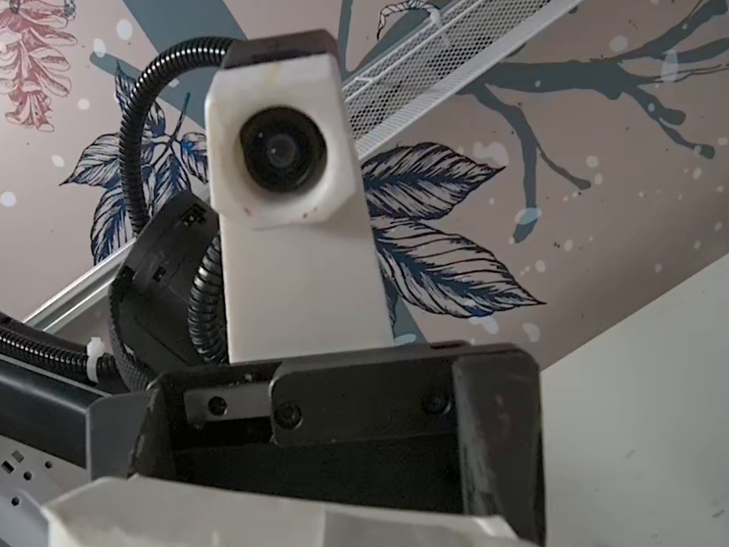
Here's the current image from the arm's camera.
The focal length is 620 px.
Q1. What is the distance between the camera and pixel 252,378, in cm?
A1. The image puts pixel 252,378 at a depth of 16.9 centimeters.

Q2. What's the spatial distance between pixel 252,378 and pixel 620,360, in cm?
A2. Pixel 620,360 lies at a distance from pixel 252,378 of about 60.5 centimeters.

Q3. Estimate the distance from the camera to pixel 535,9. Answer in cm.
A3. The estimated depth of pixel 535,9 from the camera is 68.0 centimeters.

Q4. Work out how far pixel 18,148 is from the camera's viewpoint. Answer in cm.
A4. The estimated depth of pixel 18,148 from the camera is 65.8 centimeters.

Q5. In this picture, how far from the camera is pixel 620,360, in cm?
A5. The image puts pixel 620,360 at a depth of 69.3 centimeters.

